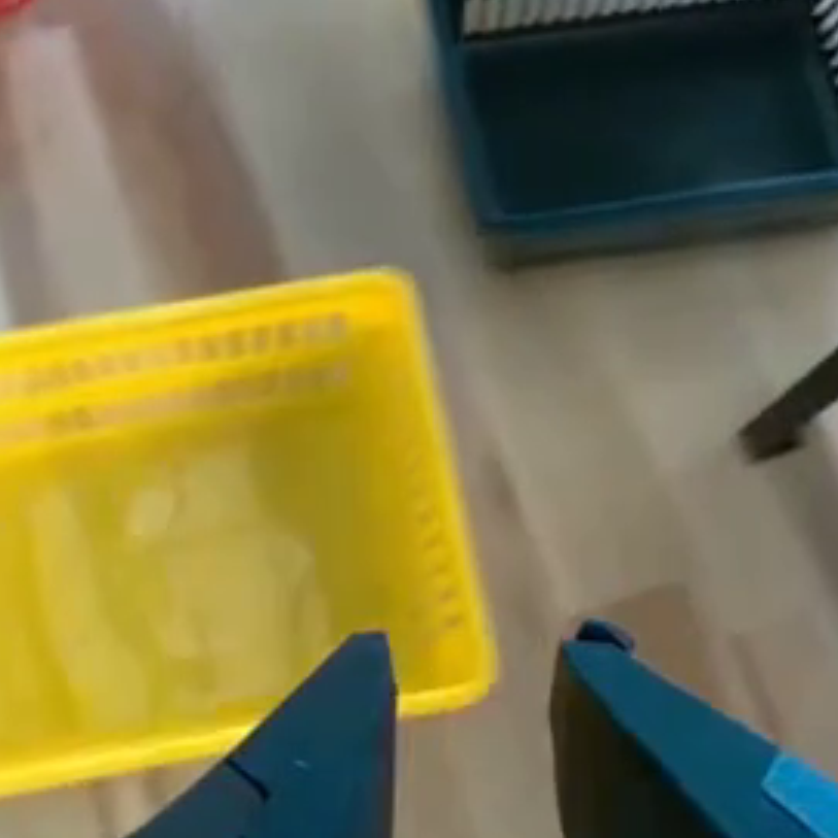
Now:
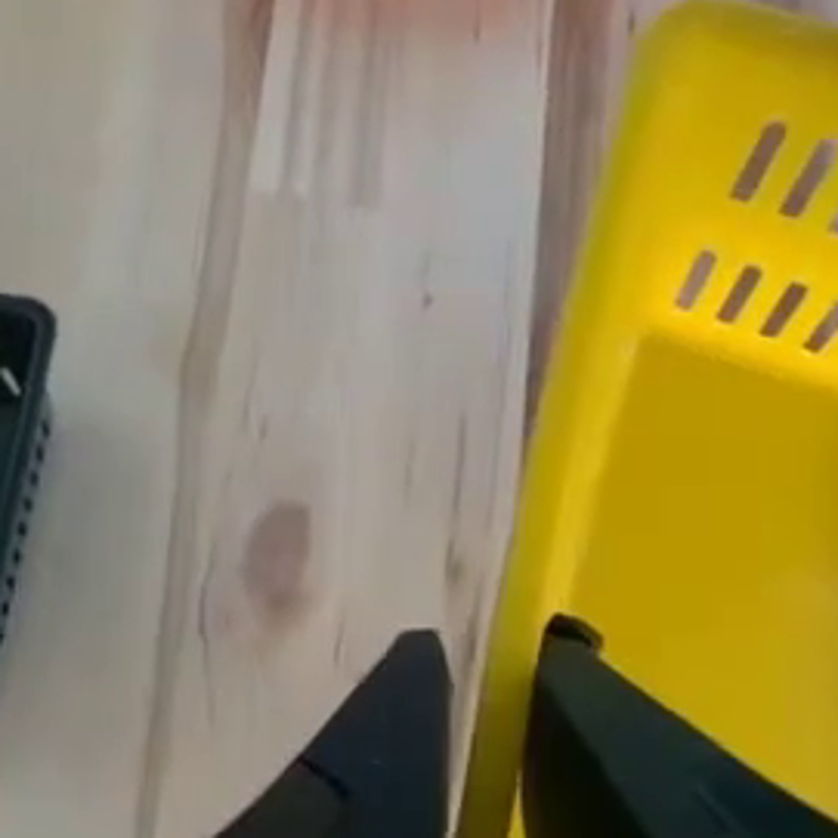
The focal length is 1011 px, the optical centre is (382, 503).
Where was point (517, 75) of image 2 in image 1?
out of view
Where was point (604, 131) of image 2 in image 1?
[51, 242]
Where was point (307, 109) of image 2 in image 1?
out of view
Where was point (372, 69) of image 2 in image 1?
out of view
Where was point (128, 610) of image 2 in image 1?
out of view
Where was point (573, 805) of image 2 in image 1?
on the gripper
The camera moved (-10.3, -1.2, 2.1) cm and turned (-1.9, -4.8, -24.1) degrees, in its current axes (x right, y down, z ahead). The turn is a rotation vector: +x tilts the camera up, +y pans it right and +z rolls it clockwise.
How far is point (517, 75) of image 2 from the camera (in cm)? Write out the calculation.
Same point in image 1: out of view, so can't triangulate
Estimated depth ≈ 31.2 cm
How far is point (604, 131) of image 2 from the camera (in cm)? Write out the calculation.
Same point in image 1: (51, 242)
Lens distortion: small
With the camera's turn undone = (51, 242) rotated by (1.9, 4.8, 24.1) degrees = (277, 117)
Shift in x = 277 - 604 = -327 px
Pixels from centre = 277 - 382 = -105 px
Depth = (focal length × move right - pixels from centre × move ahead) / shift = (1011 × (-10.3) - (-105) × 2.1) / (-327) = (-10413.3 - (-220.5)) / (-327) = -10192.8 / (-327) = 31.2 cm
